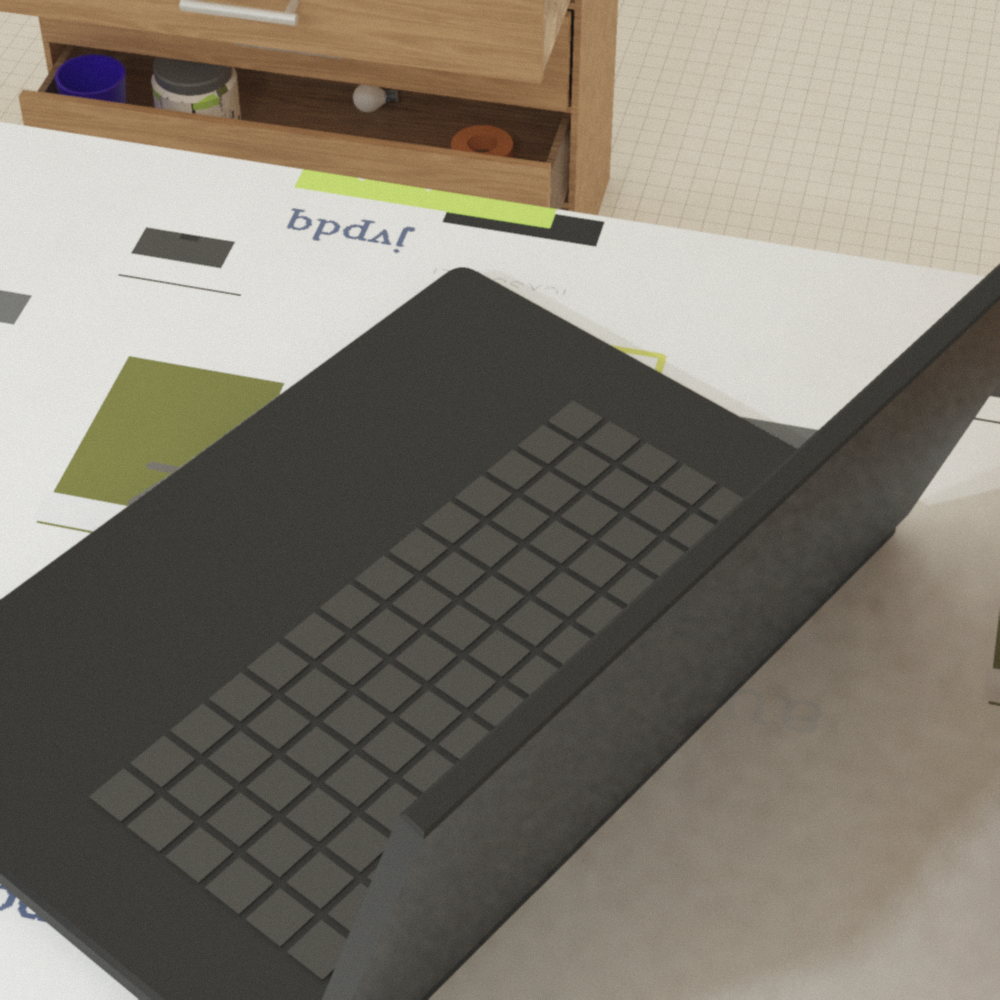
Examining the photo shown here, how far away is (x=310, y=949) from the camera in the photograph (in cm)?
69.7

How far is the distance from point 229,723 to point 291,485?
12.0cm

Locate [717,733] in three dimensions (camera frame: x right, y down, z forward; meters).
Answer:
(0.078, 0.084, 0.776)

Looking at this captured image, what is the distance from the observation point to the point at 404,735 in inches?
29.85

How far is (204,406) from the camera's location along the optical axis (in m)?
0.895

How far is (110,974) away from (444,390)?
0.291m

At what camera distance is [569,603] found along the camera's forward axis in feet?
2.630

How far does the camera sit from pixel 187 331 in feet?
3.046

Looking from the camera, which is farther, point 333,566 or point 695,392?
point 695,392

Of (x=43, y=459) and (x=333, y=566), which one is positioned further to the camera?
(x=43, y=459)

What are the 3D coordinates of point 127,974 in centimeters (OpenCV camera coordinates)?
(-12.0, 15.3, 69.2)

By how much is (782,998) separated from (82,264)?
465 mm

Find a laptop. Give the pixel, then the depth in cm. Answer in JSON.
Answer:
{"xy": [408, 625], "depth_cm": 79.4}

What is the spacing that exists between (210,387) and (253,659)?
16.3cm

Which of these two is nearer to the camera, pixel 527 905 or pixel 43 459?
pixel 527 905

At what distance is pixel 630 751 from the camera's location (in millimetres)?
672

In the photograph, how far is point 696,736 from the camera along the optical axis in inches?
30.49

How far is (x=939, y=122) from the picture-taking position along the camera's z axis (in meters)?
2.576
